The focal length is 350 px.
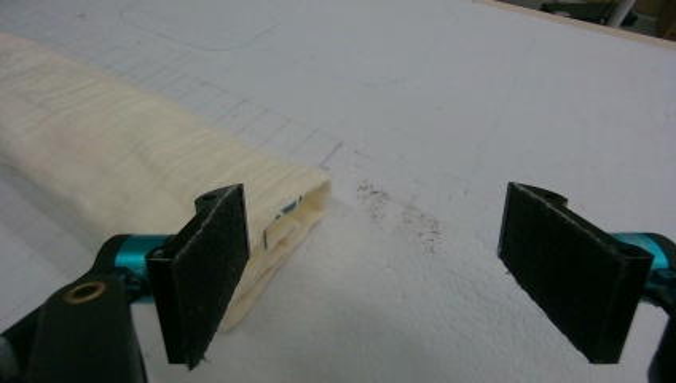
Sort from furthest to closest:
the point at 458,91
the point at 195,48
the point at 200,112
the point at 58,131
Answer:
1. the point at 195,48
2. the point at 458,91
3. the point at 200,112
4. the point at 58,131

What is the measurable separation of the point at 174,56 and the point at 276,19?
0.327ft

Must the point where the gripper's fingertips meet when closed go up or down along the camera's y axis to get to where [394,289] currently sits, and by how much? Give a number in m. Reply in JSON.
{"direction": "down", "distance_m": 0.036}

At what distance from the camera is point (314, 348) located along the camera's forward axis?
0.436 feet

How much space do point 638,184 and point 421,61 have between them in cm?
16.3

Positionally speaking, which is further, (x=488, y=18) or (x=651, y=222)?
(x=488, y=18)

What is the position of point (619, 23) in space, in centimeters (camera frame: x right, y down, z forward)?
(118.9, -70.8, 145.3)

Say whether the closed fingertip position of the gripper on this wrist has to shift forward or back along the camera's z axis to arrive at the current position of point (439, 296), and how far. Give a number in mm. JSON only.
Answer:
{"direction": "forward", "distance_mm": 35}

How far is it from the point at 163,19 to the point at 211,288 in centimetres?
32.2

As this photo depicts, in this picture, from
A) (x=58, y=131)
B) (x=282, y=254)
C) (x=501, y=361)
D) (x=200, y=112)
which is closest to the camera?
(x=501, y=361)

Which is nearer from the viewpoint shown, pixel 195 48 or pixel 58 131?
pixel 58 131

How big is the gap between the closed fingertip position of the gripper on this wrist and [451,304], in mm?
66

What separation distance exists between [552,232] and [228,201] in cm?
7.9

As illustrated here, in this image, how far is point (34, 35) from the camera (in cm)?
29.0

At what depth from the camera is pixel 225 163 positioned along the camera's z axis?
16.7 cm

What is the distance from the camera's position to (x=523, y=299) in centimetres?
14.7

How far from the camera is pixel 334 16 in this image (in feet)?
1.058

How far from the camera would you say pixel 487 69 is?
0.268 meters

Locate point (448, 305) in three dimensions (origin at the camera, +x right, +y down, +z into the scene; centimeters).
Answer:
(4.7, 4.8, 14.5)

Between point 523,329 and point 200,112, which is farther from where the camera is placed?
point 200,112

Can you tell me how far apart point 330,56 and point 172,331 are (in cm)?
24.9

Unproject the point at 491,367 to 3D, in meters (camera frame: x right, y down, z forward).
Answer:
(0.058, 0.067, 0.130)

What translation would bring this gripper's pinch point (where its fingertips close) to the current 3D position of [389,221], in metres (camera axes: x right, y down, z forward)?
(0.017, 0.008, 0.060)

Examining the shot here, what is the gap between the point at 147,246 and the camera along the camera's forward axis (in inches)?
2.99

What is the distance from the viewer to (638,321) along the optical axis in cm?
14.2

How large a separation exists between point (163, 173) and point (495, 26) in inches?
12.22

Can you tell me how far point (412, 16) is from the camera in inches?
12.89
